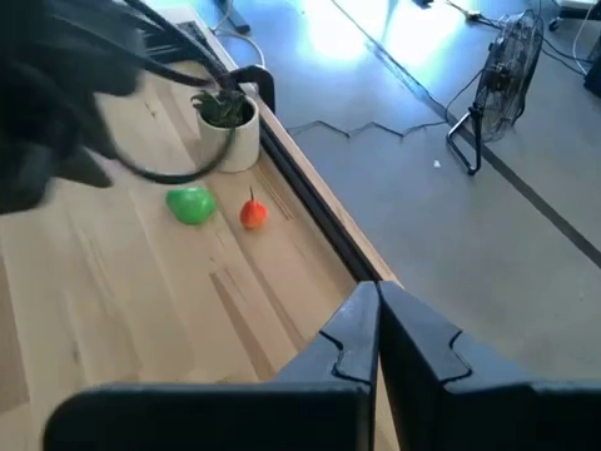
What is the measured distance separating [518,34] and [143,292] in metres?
1.77

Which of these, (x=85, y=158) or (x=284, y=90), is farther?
(x=284, y=90)

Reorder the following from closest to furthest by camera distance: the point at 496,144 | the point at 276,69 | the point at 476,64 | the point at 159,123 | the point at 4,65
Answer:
1. the point at 4,65
2. the point at 159,123
3. the point at 496,144
4. the point at 276,69
5. the point at 476,64

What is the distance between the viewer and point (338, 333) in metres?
0.07

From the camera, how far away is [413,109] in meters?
2.09

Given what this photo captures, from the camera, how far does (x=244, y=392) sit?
0.04 metres

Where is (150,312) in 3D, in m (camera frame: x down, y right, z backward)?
(0.089, -0.150, -0.428)

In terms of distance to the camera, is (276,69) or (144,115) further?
(276,69)

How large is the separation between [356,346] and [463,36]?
3.05 m

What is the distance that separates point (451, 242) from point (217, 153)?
4.205 feet

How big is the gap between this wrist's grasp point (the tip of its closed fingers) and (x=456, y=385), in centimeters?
5.3

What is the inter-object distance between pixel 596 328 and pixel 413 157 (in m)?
1.02

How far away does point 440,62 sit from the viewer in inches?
94.29

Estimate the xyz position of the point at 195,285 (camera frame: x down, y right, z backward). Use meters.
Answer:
(0.064, -0.111, -0.448)

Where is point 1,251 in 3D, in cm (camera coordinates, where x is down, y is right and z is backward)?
(2.8, -31.6, -46.3)

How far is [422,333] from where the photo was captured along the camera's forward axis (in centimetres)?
7.1

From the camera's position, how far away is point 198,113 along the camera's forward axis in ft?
1.66

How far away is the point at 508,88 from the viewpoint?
1.69 meters

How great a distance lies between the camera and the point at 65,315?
0.42 meters

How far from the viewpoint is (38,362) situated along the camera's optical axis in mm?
394

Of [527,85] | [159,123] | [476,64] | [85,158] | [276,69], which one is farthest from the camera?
[476,64]

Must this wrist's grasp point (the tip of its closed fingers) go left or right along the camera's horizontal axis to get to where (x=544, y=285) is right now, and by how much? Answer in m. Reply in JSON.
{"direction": "right", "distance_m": 0.925}

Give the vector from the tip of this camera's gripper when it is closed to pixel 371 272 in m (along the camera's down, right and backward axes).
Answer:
(0.034, 0.059, -0.344)

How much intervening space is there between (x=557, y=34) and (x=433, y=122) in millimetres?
1639

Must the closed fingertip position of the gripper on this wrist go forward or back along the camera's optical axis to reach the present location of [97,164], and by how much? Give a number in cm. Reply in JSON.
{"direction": "forward", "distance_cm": 21.0}

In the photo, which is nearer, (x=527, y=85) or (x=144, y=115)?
(x=144, y=115)

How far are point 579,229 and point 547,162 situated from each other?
421 mm
